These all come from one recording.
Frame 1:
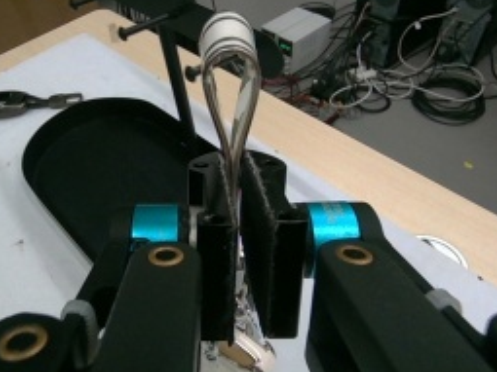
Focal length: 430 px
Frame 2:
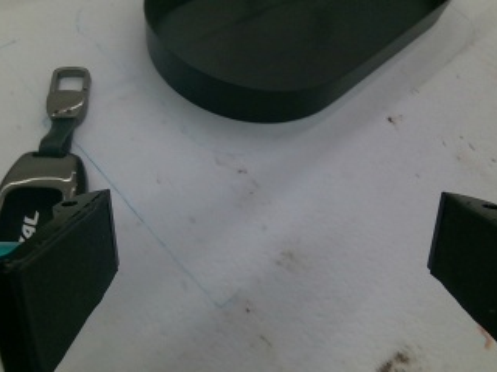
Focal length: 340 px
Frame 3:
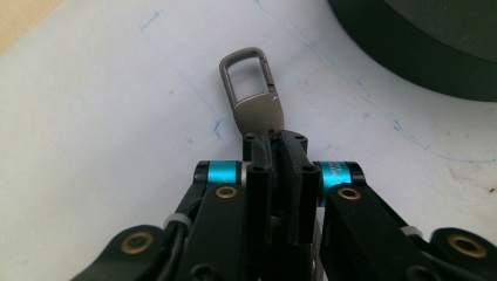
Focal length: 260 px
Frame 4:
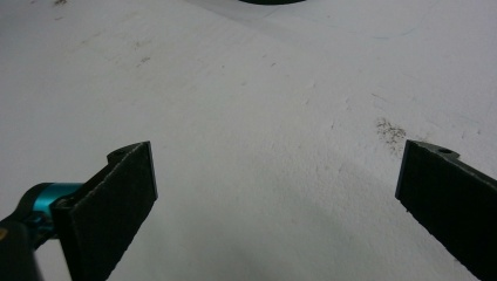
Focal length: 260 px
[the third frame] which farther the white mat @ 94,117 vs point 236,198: The white mat @ 94,117
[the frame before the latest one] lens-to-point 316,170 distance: 0.07 m
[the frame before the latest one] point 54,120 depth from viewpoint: 0.13 m
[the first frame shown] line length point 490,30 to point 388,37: 0.31 m
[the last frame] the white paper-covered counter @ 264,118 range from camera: 0.19 m
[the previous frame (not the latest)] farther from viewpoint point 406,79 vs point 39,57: Point 39,57
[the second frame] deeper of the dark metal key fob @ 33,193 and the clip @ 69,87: The clip
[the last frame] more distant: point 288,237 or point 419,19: Point 419,19
